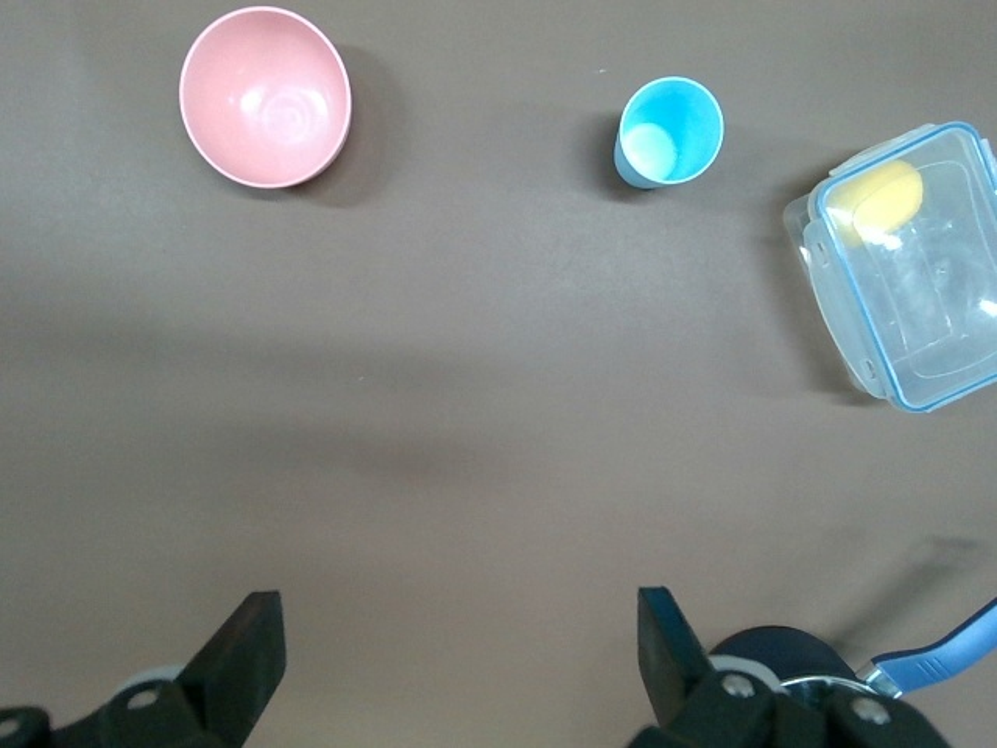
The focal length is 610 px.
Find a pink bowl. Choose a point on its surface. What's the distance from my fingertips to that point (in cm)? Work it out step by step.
Where the fingertips would meet: pixel (462, 595), depth ≈ 16.4 cm
Pink bowl: pixel (265, 84), depth ≈ 50.4 cm
Forward = object depth - fingertip depth = 50.4 - 16.4 = 34.0 cm
Right of the fingertips ≈ -18.9 cm
Down from the fingertips ≈ -30.5 cm
Straight-line distance = √(forward² + right² + down²) = √(34.0² + (-18.9)² + (-30.5)²) = 49.4 cm
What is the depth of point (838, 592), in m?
0.58
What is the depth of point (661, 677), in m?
0.13
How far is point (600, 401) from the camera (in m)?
0.56
